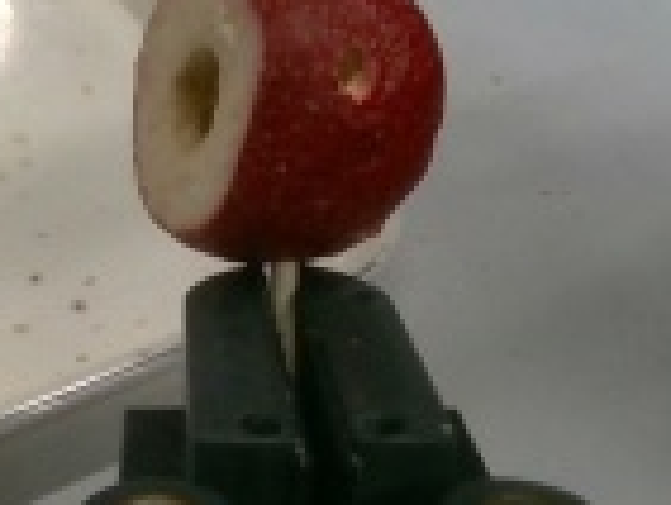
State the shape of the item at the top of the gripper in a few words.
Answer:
Rounded, with one flat face
The surface at 659,302 — depth? Answer in m.
Answer:
0.251 m
Estimate, in the real 3D scene, the distance from the surface at 306,178 to the thin wooden skewer at 283,288. Answer in m.
Answer:
0.016 m
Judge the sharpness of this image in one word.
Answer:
Blurry
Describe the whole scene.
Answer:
A dark two-fingered gripper holds a thin, pale stick with a red, rounded object on top. The object has a pale, flat cut face with a hollow in it and a small hole in its red side. Behind it are a plain grey surface and, on the left, a pale, shiny surface with dark specks and a metallic-looking edge.
